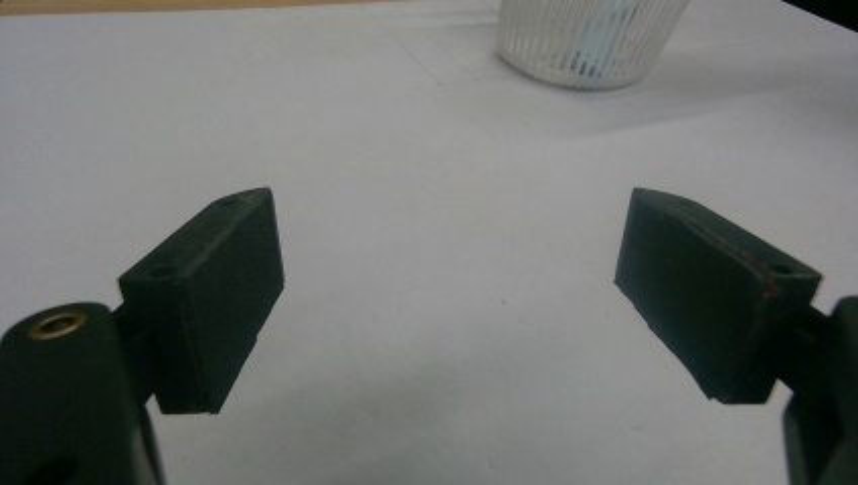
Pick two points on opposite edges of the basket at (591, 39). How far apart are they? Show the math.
Actual size ≈ 12.1 cm
Edges: (496, 45), (664, 45)
Size in pixels = 664 − 496 = 168 px
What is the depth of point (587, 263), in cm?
19.8
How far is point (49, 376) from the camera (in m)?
0.055
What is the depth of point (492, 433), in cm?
14.1
